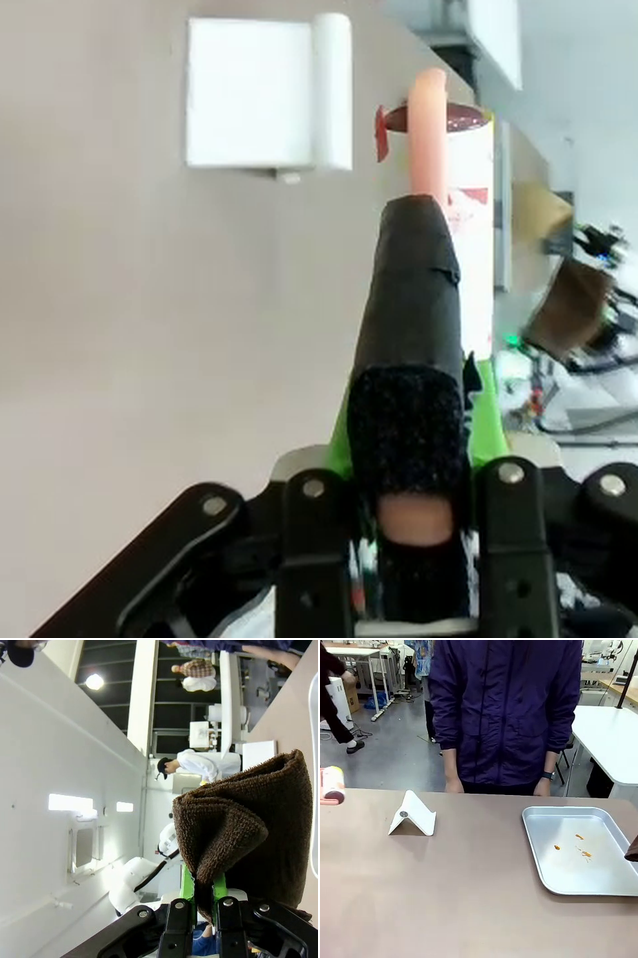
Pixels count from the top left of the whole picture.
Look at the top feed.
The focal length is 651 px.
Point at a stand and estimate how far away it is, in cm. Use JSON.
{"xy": [268, 96], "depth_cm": 43.8}
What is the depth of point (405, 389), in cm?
10.9
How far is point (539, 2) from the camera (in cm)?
375.9
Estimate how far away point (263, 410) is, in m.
0.508
